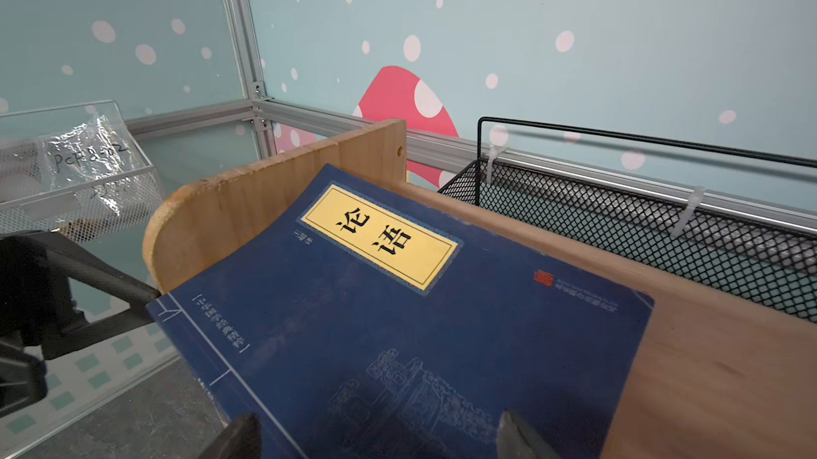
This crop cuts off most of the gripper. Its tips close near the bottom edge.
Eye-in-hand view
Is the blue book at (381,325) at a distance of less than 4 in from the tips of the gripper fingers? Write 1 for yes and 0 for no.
1
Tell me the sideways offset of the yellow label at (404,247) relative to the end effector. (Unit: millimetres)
About 15 mm to the right, I think.
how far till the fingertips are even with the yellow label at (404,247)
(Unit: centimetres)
That'd be 9.0 cm.
